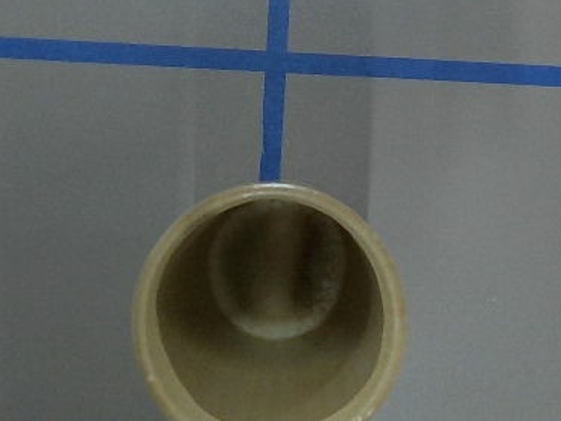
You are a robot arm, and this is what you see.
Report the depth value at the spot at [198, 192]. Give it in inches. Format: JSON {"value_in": 13.3}
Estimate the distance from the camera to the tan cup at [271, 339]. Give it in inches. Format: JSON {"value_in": 13.0}
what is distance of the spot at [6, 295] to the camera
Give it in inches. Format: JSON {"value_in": 13.5}
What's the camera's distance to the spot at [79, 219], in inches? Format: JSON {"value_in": 13.4}
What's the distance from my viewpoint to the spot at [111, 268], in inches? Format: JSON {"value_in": 13.5}
